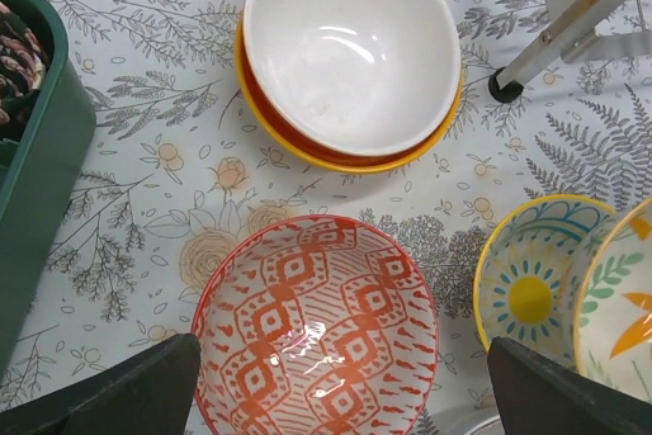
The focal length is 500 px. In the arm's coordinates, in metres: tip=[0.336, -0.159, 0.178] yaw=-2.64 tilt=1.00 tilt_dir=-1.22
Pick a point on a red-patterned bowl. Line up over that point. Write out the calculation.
Red-patterned bowl: pixel (313, 327)
Spot straight below the gripper: (295, 344)
Offset right in the picture ≈ 0.009 m
Offset up in the picture ≈ 0.009 m
Picture right, in the arm's axes = (cos(yaw), sin(yaw)) = (cos(-2.64), sin(-2.64)) = (-0.877, -0.481)
Picture up, in the arm's axes = (-sin(yaw), cos(yaw)) = (0.481, -0.877)
Move = offset right · picture right + offset up · picture up = 0.009 · (-0.877, -0.481) + 0.009 · (0.481, -0.877) = (-0.004, -0.012) m
Goal = tip + move = (0.336, -0.159) + (-0.004, -0.012) = (0.332, -0.171) m
Distance to move = √((-0.004)² + (-0.012)²) = 0.013 m
Lined up already (within 0.02 m)? 0.013 < 0.02, so yes
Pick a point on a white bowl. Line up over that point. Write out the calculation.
White bowl: pixel (353, 57)
Spot straight below the gripper: (295, 344)
Offset right in the picture ≈ 0.032 m
Offset up in the picture ≈ 0.169 m
Picture right, in the arm's axes = (cos(yaw), sin(yaw)) = (cos(-2.64), sin(-2.64)) = (-0.877, -0.481)
Picture up, in the arm's axes = (-sin(yaw), cos(yaw)) = (0.481, -0.877)
Move = offset right · picture right + offset up · picture up = 0.032 · (-0.877, -0.481) + 0.169 · (0.481, -0.877) = (0.053, -0.164) m
Goal = tip + move = (0.336, -0.159) + (0.053, -0.164) = (0.389, -0.323) m
Distance to move = √(0.053² + (-0.164)²) = 0.172 m
Lined up already (within 0.02 m)? 0.172 ≥ 0.02, so no
